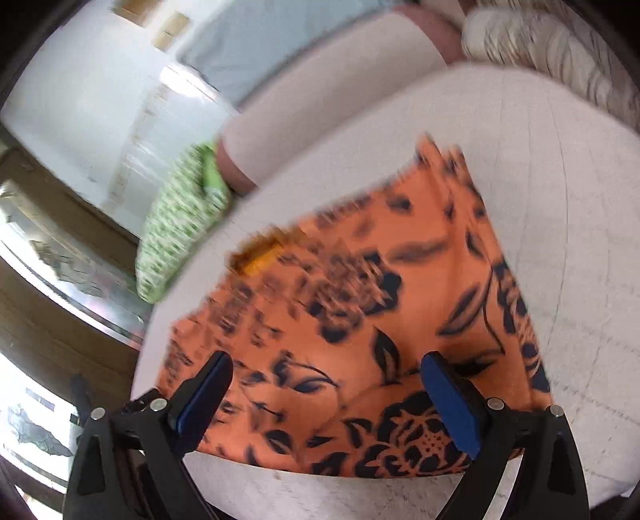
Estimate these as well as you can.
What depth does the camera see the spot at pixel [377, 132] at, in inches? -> 13.8
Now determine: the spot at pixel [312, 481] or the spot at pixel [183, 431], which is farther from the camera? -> spot at pixel [312, 481]
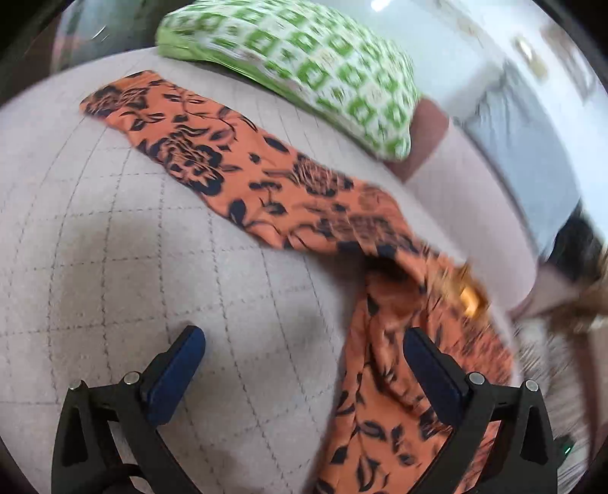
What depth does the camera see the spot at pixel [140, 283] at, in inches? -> 3.9
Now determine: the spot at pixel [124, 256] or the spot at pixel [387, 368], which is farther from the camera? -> spot at pixel [387, 368]
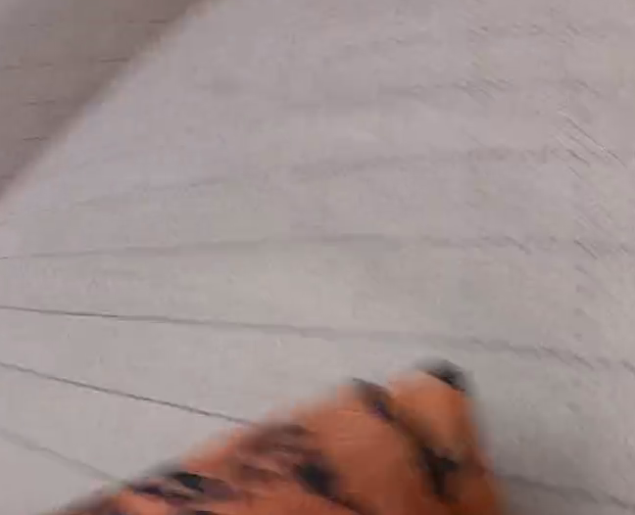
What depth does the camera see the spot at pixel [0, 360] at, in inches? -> 11.2
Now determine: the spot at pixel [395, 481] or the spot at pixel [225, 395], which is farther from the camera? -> spot at pixel [225, 395]
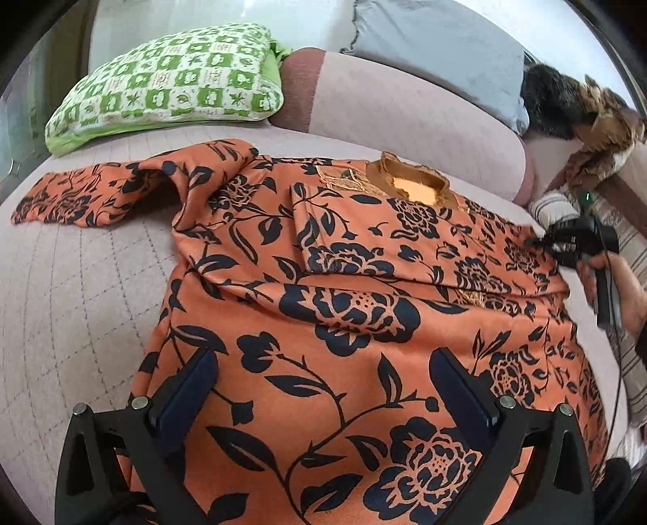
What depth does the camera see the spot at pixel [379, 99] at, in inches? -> 16.9
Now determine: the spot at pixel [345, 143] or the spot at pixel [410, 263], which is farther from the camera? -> spot at pixel [345, 143]
